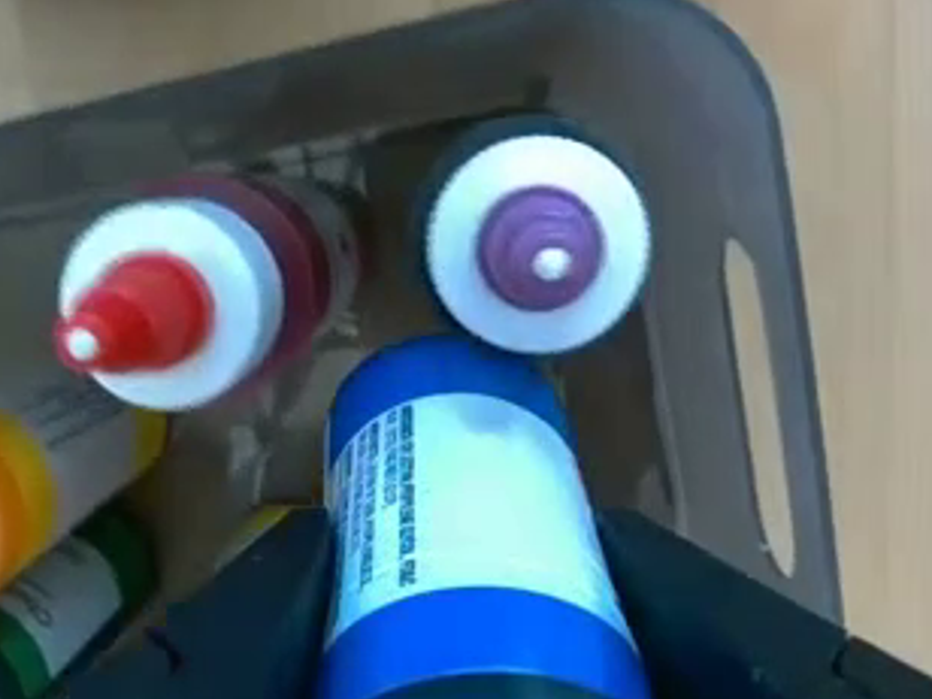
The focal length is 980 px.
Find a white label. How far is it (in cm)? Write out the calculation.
Location: (458, 503)
Opposite edges: (333, 517), (590, 515)
Span in the image = sqrt((590 - 333)^2 + (517 - 515)^2) = 257 px
Actual span ≈ 2.6 cm
Distance = focal length * actual span / span in the image = 980 * 2.6 / 257 = 9.9 cm
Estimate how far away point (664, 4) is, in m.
0.20
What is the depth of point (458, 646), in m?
0.07
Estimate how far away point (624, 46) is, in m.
0.21
